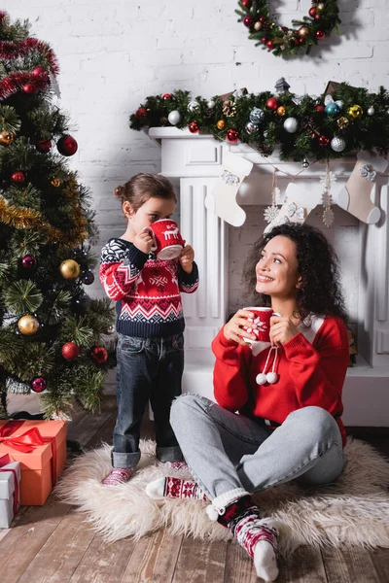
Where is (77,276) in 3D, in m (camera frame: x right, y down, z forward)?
(-0.42, -0.05, 2.14)

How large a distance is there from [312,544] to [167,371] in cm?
71

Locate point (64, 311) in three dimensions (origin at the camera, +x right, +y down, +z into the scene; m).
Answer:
(-0.47, 0.07, 2.13)

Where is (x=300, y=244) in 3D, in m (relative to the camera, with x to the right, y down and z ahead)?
(0.32, -0.14, 1.80)

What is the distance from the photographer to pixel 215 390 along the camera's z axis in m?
1.79

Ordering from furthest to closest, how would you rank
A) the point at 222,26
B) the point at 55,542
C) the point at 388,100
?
1. the point at 222,26
2. the point at 388,100
3. the point at 55,542

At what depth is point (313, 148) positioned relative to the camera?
2434mm

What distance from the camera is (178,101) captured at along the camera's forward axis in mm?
2516

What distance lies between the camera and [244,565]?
4.66 ft

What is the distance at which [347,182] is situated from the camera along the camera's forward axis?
2561 millimetres

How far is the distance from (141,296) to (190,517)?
0.69 metres

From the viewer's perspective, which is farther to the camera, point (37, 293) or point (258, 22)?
point (258, 22)

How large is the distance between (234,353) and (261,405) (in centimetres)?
20

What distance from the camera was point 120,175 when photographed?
2.95 meters

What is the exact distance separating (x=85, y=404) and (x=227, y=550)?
2.61ft

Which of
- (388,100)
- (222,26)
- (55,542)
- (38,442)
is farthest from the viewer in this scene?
(222,26)

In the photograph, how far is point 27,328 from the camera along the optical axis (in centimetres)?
201

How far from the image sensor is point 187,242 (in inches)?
104

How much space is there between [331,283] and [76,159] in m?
1.62

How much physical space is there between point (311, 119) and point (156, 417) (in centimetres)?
131

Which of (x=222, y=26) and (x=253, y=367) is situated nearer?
(x=253, y=367)

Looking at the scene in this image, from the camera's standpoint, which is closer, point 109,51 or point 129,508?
point 129,508

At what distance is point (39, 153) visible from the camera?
2154 millimetres
